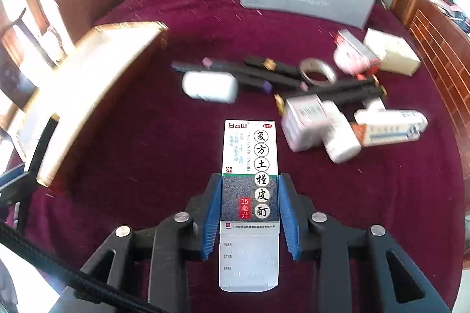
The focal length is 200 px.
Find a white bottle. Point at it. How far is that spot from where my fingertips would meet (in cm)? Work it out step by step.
Where the fingertips would meet: at (250, 185), depth ~ 12.9 cm
White bottle: at (209, 86), depth ~ 22.9 cm
Ahead = object depth - fingertip depth = 22.9 - 12.9 = 10.0 cm
Right of the fingertips ~ -4.7 cm
Down from the fingertips ~ -8.9 cm
Straight-line distance = sqrt(ahead**2 + right**2 + down**2) = sqrt(10.0**2 + (-4.7)**2 + (-8.9)**2) = 14.2 cm
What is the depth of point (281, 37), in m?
0.326
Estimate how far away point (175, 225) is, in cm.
6.8
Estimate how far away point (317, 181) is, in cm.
19.4
